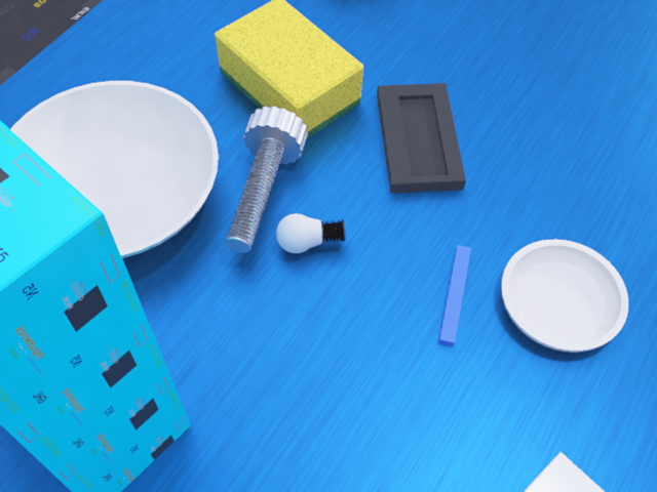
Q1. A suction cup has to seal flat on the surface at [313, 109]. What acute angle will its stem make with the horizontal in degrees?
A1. 0°.

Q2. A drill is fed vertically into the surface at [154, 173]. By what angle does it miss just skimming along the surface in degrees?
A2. 90°.

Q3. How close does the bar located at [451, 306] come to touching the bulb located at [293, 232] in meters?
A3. 0.067 m.

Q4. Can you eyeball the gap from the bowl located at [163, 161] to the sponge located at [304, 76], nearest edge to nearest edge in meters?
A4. 0.047 m.

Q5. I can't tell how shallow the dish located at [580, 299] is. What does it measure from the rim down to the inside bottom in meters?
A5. 0.009 m.

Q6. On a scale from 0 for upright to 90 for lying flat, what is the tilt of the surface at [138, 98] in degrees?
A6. 31°.

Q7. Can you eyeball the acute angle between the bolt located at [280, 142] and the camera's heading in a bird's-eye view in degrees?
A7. 11°.

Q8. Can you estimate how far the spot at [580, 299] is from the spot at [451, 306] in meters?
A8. 0.077 m.

